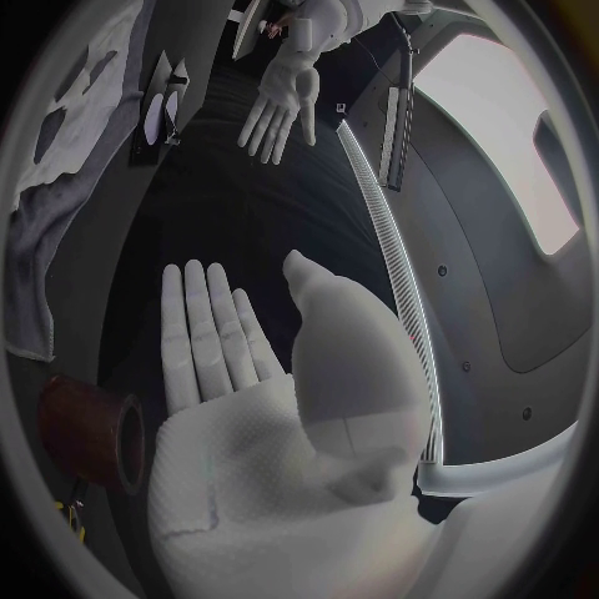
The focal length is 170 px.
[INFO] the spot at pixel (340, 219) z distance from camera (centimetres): 125.1
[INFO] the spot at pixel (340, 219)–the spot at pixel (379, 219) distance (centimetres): 62.8
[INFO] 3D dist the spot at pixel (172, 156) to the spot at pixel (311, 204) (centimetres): 91.5
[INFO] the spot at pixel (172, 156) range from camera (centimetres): 64.9
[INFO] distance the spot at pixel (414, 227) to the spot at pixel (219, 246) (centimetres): 157.6
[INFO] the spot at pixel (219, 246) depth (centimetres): 67.0
